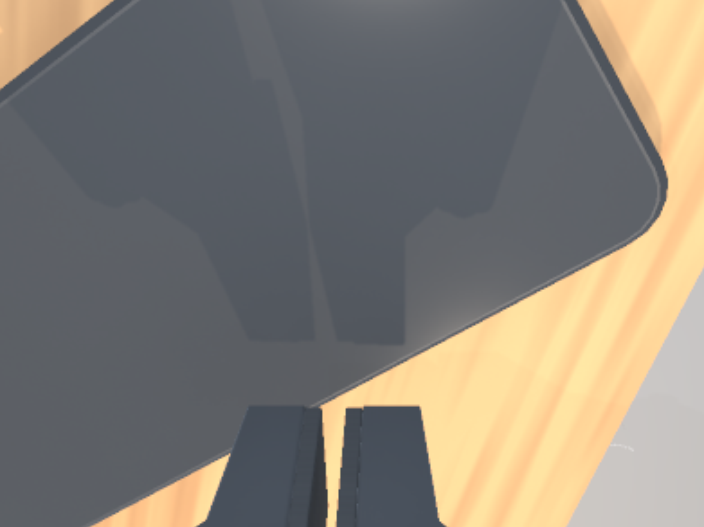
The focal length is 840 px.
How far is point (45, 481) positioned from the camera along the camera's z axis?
0.540 ft

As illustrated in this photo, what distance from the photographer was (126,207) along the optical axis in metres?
0.134

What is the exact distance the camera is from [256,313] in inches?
5.60

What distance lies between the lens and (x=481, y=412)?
6.27 inches

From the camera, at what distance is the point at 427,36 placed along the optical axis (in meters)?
0.118

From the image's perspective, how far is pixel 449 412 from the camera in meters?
0.160

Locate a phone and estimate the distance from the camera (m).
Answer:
(233, 202), 0.133 m

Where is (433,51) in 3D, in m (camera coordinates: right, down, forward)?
(0.011, -0.030, 0.119)

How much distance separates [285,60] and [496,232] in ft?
0.135

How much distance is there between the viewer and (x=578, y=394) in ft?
0.510

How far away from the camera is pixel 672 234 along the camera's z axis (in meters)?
0.138

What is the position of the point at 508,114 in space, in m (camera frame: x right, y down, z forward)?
(0.023, -0.022, 0.122)

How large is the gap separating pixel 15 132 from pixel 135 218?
0.83 inches
